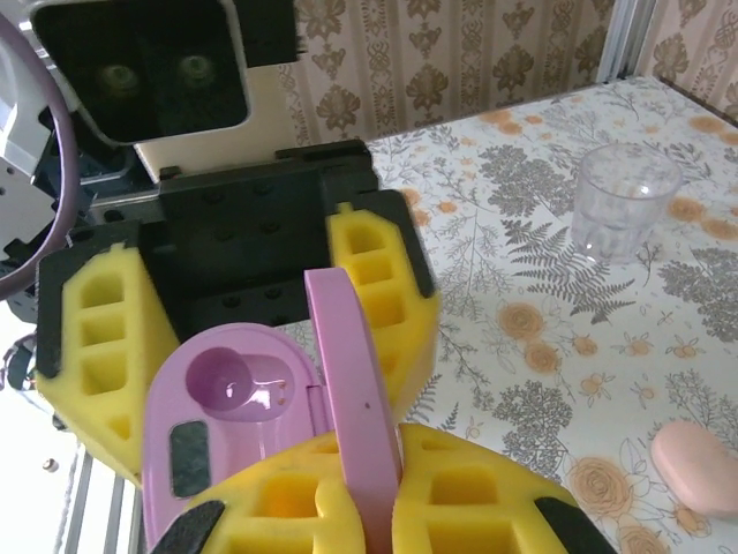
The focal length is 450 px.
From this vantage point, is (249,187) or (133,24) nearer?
(133,24)

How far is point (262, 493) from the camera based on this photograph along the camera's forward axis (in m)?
0.065

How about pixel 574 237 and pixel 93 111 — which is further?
pixel 574 237

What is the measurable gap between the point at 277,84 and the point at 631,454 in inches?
13.46

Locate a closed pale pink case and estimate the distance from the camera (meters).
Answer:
(698, 463), 0.291 meters

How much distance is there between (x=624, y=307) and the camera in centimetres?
40.8

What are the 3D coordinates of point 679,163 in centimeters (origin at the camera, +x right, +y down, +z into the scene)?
(36.7, -13.5, 53.2)

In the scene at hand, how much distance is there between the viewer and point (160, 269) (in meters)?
0.145

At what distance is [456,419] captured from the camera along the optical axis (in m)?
0.358

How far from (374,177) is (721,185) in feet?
1.738

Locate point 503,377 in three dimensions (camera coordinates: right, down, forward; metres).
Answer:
(0.110, 0.085, 0.377)

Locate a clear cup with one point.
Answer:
(623, 212)

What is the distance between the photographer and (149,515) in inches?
3.45

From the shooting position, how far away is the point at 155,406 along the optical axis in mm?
99

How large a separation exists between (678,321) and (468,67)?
1.593 ft

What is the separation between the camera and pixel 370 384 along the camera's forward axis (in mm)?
71

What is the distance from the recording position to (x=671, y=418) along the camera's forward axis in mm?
337

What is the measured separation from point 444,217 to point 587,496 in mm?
311

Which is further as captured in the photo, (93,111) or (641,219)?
(641,219)
